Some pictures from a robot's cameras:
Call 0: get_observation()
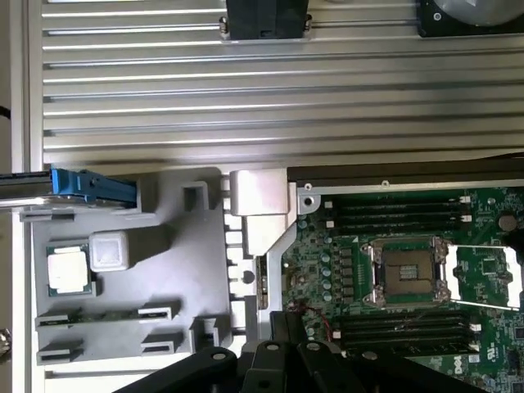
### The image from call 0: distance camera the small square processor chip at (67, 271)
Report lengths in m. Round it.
~0.35m

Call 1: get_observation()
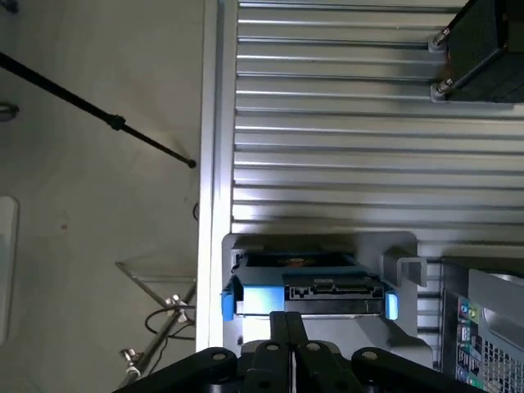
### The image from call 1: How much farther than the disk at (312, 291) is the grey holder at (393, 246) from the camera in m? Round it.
~0.15m

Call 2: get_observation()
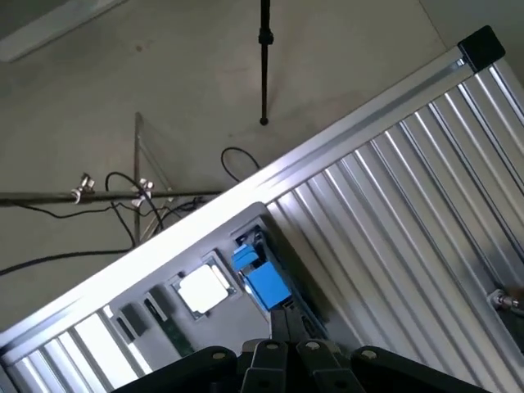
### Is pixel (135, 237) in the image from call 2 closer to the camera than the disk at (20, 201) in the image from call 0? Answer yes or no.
no

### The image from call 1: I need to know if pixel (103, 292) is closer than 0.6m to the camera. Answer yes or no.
no

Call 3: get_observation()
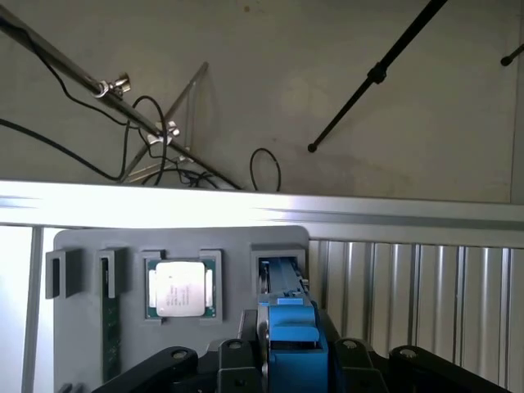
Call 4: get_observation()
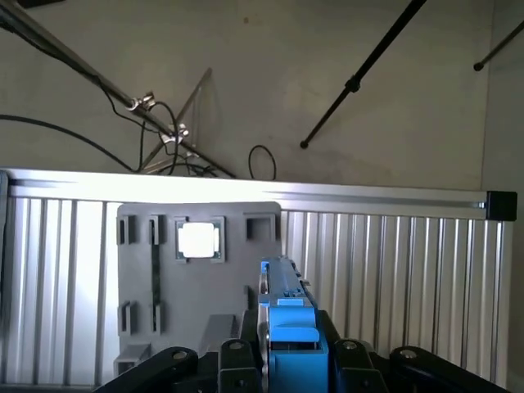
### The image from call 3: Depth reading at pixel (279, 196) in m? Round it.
~0.27m

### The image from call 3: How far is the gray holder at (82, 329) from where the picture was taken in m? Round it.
~0.25m

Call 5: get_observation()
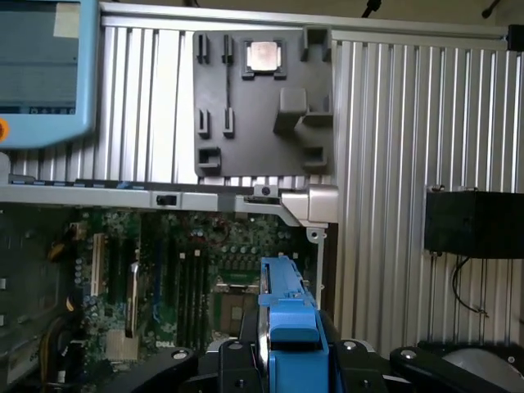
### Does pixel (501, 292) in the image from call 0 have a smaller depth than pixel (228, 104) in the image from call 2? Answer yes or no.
yes

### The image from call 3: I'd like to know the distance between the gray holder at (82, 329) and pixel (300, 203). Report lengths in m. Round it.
~0.20m

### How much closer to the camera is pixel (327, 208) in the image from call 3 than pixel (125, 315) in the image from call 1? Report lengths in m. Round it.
0.94m

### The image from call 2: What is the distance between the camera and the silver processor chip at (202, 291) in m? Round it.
~0.34m

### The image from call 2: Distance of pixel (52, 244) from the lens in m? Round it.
~1.20m

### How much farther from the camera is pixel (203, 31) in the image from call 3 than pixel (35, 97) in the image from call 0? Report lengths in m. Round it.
0.75m

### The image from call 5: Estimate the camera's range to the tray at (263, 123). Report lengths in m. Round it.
~0.48m

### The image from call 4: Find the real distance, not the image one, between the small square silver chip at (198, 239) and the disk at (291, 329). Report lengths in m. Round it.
~0.31m

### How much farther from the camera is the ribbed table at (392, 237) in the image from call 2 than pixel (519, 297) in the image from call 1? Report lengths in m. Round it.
0.12m

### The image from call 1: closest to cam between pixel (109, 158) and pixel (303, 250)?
pixel (303, 250)

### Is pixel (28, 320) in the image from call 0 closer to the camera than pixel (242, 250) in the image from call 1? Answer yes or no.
no

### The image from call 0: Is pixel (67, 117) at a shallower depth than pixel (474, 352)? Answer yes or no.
no

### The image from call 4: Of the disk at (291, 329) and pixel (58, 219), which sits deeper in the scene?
pixel (58, 219)

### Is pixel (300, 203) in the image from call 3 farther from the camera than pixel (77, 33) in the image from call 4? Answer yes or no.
no

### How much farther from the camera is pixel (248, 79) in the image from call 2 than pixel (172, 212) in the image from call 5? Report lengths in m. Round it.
0.74m

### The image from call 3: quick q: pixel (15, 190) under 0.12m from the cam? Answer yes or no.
no

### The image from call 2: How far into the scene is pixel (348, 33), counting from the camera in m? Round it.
~1.20m

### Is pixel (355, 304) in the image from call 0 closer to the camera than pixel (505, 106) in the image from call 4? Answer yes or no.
yes

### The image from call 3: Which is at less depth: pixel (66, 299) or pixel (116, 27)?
pixel (66, 299)

